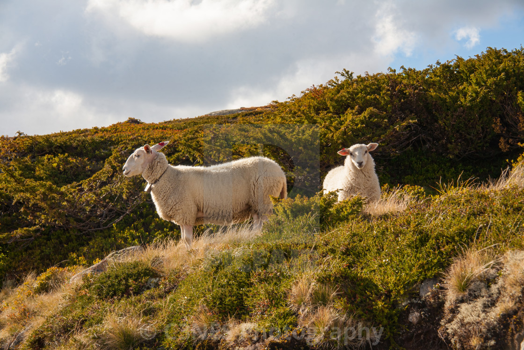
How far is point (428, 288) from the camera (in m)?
7.828
